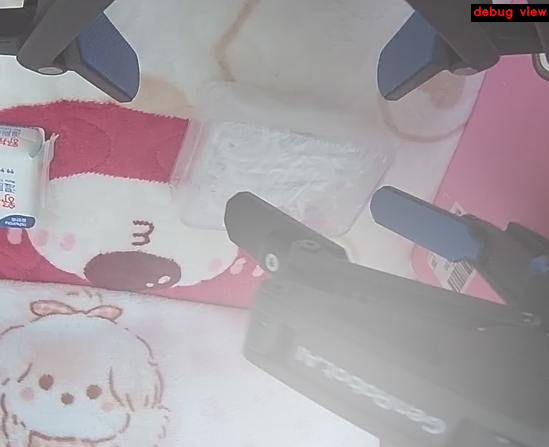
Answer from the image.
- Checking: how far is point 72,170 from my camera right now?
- Depth: 192 millimeters.
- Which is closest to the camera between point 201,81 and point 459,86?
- Point 201,81, by the look of it.
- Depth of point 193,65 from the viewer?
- 172 millimeters from the camera.
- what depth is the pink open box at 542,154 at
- That's 189 millimeters.
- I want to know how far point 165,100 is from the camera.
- 179 millimeters, roughly.
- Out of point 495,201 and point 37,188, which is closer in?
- Point 37,188 is closest.
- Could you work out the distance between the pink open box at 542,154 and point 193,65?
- Around 164 millimeters, point to point.
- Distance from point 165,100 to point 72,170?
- ~55 millimeters
